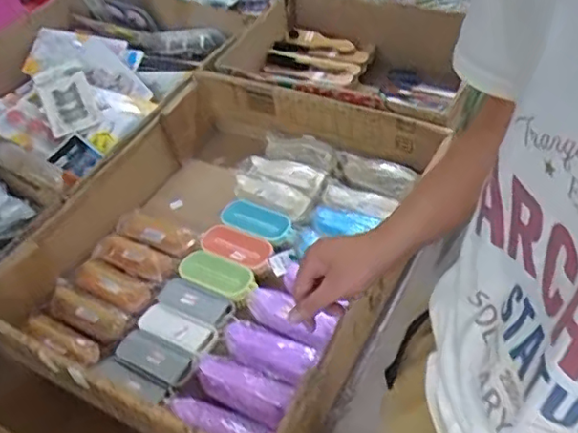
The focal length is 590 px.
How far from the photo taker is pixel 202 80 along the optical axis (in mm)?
1049

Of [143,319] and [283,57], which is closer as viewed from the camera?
[143,319]

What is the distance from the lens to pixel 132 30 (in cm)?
119.6

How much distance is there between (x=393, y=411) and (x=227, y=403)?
9.10 inches

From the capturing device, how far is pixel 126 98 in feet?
3.773

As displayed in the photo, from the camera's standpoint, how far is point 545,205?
1.114ft

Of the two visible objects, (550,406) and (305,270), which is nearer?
(550,406)

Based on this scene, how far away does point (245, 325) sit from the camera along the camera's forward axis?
810mm

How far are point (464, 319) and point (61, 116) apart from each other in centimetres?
90.5

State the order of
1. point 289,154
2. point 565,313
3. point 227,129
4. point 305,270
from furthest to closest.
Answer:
1. point 227,129
2. point 289,154
3. point 305,270
4. point 565,313

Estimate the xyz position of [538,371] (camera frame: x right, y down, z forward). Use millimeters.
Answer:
(148, 92, 353)

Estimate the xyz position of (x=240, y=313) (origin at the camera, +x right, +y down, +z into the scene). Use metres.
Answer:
(-0.071, 0.140, 0.859)

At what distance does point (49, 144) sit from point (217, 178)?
31.9cm

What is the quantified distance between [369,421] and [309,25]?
803 millimetres

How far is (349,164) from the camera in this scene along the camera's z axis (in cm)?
100.4

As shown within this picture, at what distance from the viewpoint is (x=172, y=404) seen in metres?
0.729

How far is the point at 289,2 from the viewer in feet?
3.908

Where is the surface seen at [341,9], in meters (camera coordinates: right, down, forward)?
(0.107, -0.424, 1.210)

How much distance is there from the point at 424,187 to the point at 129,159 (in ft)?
1.827

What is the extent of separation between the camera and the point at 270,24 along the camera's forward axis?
44.84 inches

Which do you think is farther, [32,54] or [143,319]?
[32,54]

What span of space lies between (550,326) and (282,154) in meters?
0.722

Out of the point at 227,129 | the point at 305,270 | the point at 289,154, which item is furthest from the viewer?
the point at 227,129
